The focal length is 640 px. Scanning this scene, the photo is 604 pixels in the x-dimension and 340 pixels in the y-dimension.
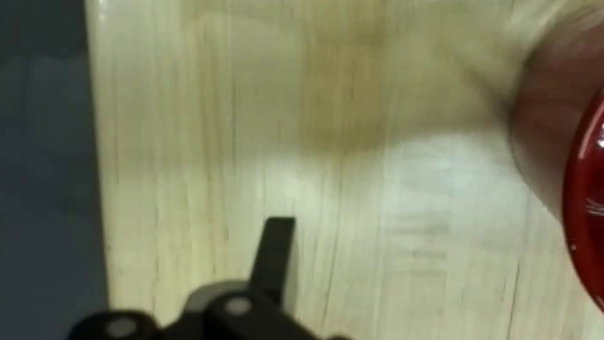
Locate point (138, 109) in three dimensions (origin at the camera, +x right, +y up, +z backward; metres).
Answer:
(-0.055, 0.021, -0.223)

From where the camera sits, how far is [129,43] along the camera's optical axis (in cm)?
21.7

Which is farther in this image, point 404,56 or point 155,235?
point 155,235

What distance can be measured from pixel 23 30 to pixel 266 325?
41.50 inches

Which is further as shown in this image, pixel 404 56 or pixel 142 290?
pixel 142 290

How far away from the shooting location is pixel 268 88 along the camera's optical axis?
21.8 cm

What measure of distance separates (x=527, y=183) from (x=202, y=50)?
0.12 metres

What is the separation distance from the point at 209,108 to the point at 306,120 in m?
0.03

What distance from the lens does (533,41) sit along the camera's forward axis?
0.21 metres

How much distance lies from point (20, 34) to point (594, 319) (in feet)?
3.34

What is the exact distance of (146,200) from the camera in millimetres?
233

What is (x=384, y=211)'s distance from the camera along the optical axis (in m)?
0.23

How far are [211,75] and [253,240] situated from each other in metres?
0.06

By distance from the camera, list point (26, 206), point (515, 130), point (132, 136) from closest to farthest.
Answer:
point (515, 130)
point (132, 136)
point (26, 206)

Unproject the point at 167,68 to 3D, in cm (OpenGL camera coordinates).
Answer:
(-4.5, 3.4, -21.9)

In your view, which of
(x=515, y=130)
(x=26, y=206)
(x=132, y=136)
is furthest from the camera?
(x=26, y=206)

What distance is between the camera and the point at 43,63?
1.05 m

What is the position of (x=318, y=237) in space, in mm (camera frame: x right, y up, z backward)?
(6, -25, -232)

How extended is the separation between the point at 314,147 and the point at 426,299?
0.07 m

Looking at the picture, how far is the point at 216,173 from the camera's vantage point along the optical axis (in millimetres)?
228

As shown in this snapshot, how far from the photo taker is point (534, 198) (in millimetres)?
221

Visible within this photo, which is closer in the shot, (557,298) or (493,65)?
(493,65)

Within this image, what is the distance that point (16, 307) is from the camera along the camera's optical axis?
1.18 m
